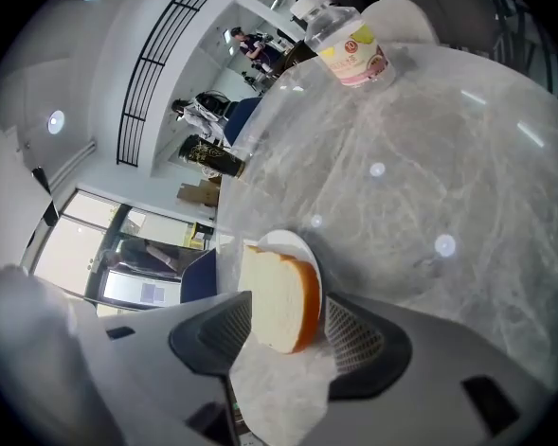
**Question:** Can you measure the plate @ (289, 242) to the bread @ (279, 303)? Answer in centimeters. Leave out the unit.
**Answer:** 6.9

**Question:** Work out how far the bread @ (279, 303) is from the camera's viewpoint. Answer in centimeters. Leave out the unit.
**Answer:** 13.2

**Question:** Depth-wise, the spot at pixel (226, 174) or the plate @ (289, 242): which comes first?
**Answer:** plate @ (289, 242)

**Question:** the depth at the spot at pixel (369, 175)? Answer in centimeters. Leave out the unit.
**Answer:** 11.9

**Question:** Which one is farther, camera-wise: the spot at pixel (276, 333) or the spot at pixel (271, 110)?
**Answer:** spot at pixel (271, 110)

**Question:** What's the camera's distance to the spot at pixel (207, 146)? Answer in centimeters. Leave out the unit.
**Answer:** 36.0

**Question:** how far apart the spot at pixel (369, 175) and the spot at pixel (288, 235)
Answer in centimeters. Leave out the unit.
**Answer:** 11.0

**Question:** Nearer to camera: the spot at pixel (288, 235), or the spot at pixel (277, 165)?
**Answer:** spot at pixel (288, 235)

